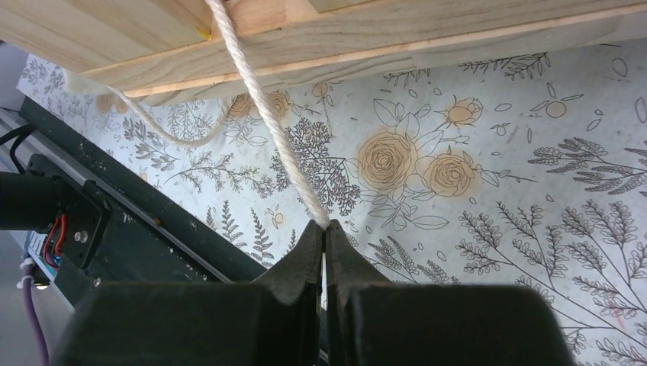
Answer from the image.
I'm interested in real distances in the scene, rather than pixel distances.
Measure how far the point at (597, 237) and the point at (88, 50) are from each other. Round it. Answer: 25 centimetres
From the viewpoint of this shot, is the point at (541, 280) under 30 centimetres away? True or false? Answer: true
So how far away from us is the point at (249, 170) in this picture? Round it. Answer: 27 centimetres
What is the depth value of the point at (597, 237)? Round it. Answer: 16 centimetres
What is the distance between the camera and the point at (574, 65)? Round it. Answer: 18 centimetres
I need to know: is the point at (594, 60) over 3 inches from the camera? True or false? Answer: true
